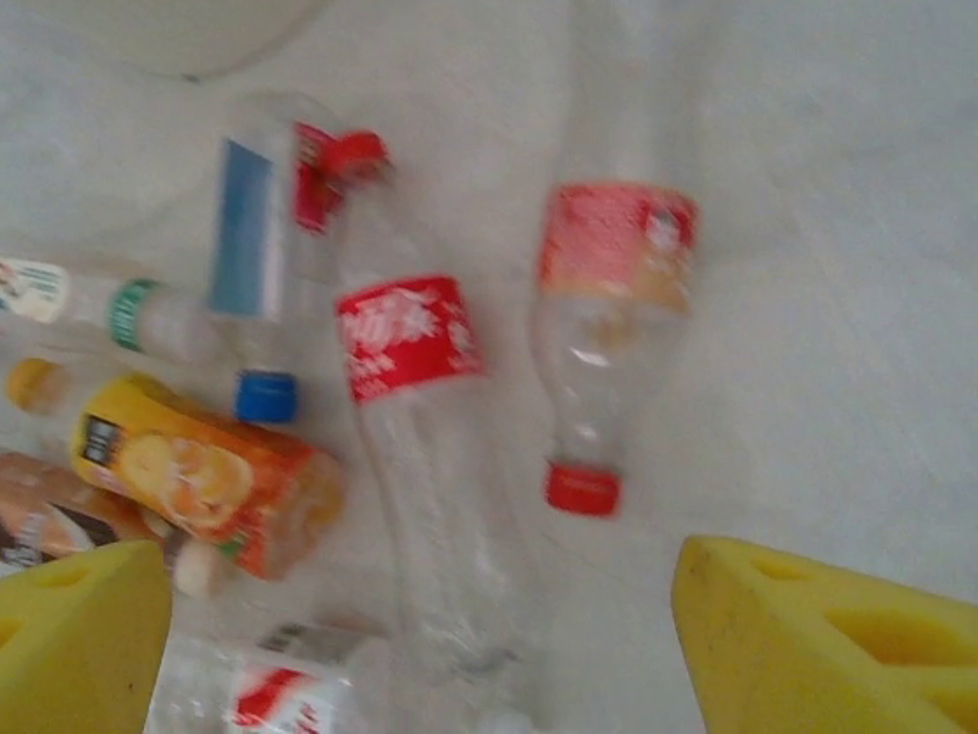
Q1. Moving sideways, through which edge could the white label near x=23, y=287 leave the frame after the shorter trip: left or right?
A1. Left.

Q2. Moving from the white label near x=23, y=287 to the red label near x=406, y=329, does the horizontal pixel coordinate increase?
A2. Yes.

